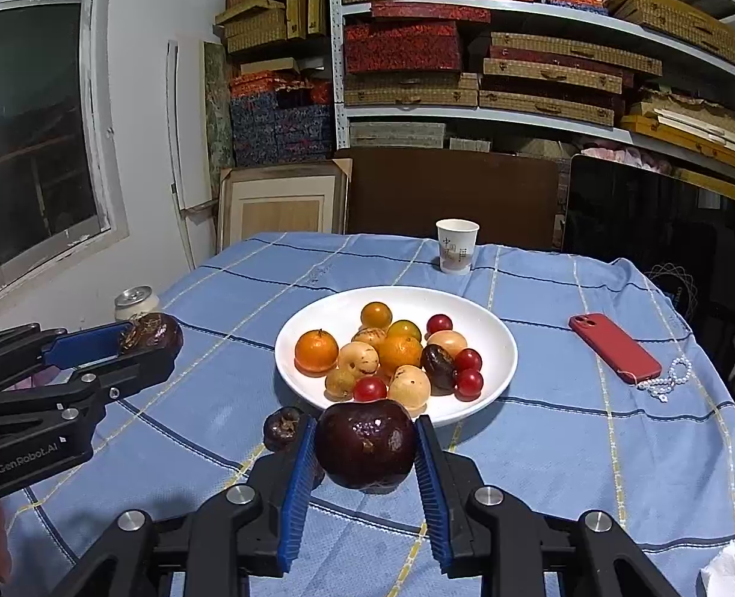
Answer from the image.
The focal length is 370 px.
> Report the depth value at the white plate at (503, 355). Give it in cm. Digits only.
37.2
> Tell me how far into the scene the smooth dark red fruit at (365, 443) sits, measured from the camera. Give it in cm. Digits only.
9.9
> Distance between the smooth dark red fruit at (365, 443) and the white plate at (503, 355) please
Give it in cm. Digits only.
31.0
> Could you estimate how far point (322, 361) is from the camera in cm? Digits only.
36.9
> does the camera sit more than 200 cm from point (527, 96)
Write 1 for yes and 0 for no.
0
